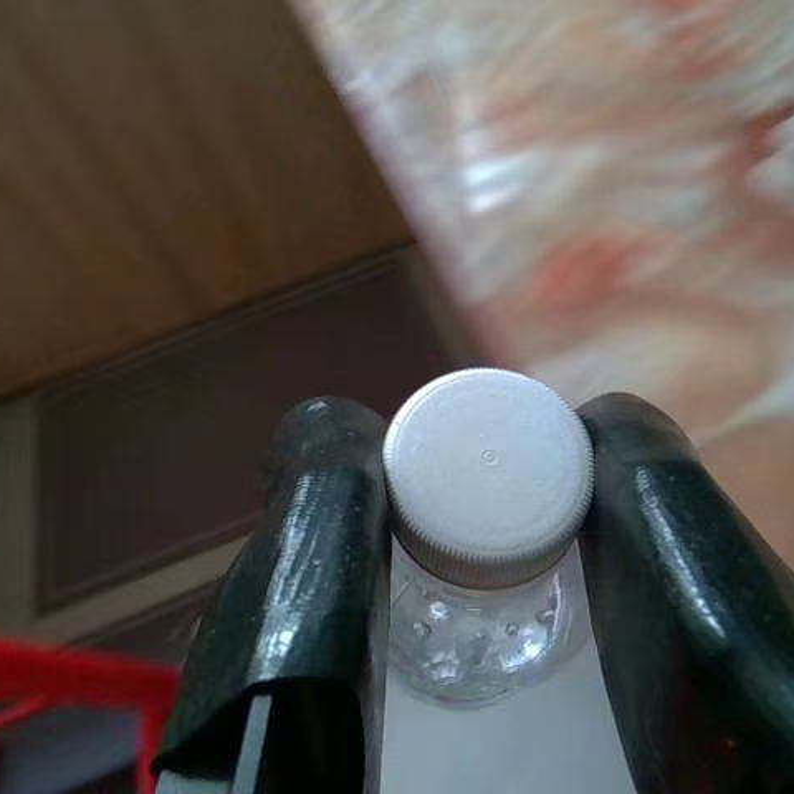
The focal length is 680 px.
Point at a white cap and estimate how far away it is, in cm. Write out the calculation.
Position in the image: (487, 454)
Endpoints: (487, 369), (487, 588)
Size in the image = 588 - 369 = 219 px
Actual size ≈ 2.8 cm
Depth = focal length × actual size / size in the image = 680 × 2.8 / 219 = 8.7 cm
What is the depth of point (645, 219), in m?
0.276
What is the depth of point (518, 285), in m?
0.267
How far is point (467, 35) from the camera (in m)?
0.390
